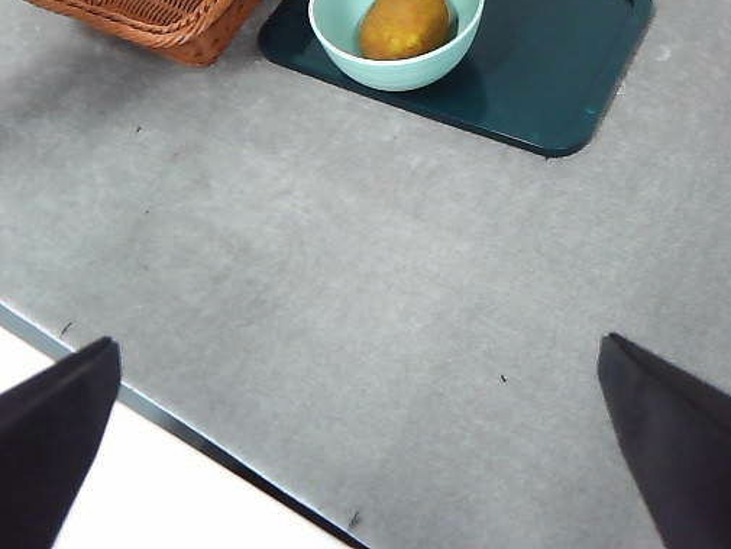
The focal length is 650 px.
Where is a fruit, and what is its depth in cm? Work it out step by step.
Pixel: (407, 23)
Opposite edges: (362, 22), (449, 22)
Size in pixels = 449 - 362 = 87 px
True size ≈ 6.0 cm
Depth = focal length × true size / size in pixels = 650 × 6.0 / 87 = 44.8 cm
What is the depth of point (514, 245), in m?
0.398
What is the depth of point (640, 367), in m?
0.106
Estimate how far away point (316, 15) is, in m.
0.443
